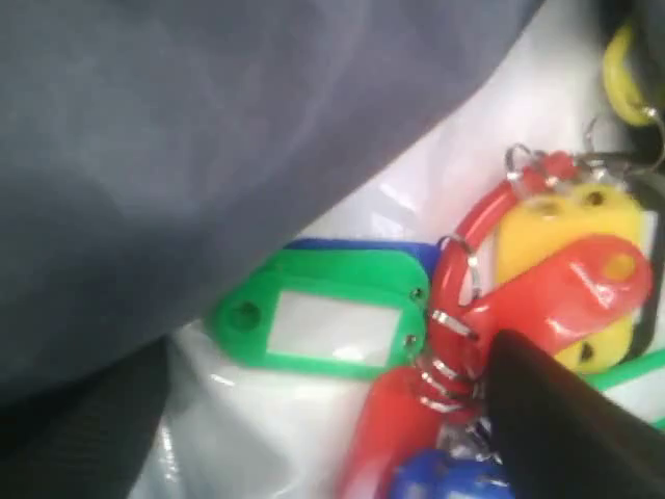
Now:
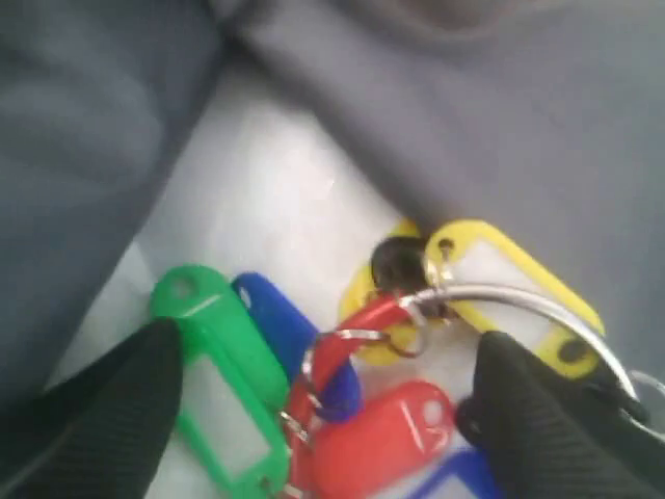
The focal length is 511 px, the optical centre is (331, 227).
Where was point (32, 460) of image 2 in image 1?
on the gripper
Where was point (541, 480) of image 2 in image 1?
on the gripper
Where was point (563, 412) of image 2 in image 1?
on the gripper
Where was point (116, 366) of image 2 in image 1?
on the gripper
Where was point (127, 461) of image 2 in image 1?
on the gripper
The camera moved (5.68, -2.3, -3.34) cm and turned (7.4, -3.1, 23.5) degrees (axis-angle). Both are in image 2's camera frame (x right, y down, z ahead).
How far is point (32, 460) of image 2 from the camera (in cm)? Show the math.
In image 1: it moves with the camera, so can't triangulate
Depth ≈ 6.3 cm
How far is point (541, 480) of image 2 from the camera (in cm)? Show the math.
In image 1: it moves with the camera, so can't triangulate
Depth ≈ 8.7 cm
